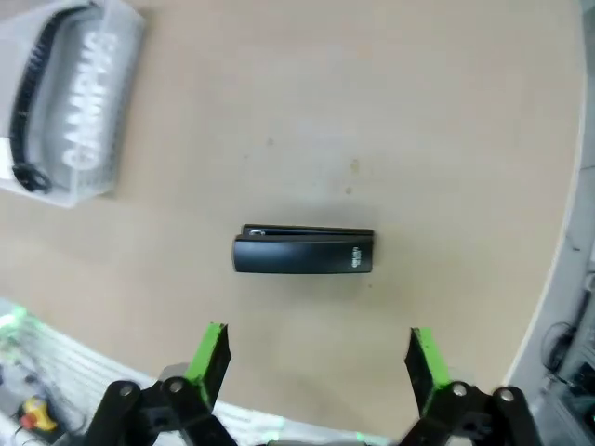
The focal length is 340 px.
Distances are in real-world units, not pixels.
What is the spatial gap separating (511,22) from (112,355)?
59.8 cm

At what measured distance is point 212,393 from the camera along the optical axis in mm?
125

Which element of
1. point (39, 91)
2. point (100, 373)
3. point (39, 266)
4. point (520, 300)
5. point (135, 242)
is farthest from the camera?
point (100, 373)

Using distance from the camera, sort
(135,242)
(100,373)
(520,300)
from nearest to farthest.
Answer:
(520,300) < (135,242) < (100,373)

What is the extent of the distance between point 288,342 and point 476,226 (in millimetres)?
212

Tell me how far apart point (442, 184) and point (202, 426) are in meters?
0.261

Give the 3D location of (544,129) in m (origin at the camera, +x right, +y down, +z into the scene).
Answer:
(0.231, -0.094, 0.243)

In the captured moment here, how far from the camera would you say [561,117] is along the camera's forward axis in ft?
0.776

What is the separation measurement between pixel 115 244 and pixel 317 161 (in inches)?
9.50

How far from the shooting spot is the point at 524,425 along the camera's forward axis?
0.080 m

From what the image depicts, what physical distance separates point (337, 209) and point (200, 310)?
177mm

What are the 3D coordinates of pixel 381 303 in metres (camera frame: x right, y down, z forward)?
(0.078, 0.068, 0.300)

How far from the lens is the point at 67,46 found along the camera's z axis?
23.5 cm

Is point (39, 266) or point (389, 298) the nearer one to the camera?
point (389, 298)

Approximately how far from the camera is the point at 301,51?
0.890 ft

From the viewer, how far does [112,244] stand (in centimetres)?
34.1

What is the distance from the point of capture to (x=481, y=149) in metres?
0.260

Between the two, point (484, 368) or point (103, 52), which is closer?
point (103, 52)

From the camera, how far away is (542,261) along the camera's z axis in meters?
0.265

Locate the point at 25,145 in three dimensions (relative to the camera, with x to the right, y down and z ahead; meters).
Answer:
(-0.254, -0.079, 0.231)

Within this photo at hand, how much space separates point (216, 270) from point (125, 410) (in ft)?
0.775

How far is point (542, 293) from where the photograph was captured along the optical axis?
0.271 metres

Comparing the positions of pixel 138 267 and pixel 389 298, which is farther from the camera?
pixel 138 267
